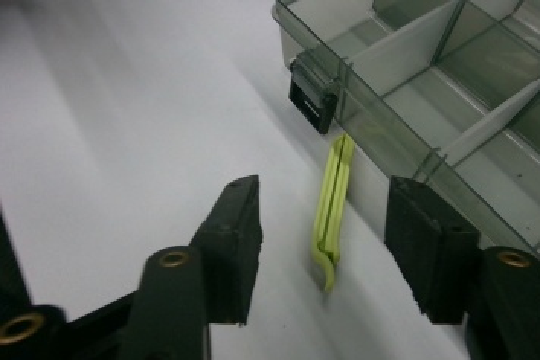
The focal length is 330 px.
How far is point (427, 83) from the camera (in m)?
0.168
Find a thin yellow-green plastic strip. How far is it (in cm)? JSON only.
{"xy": [330, 212], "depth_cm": 13.2}
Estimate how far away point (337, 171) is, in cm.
13.9
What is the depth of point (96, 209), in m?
0.149
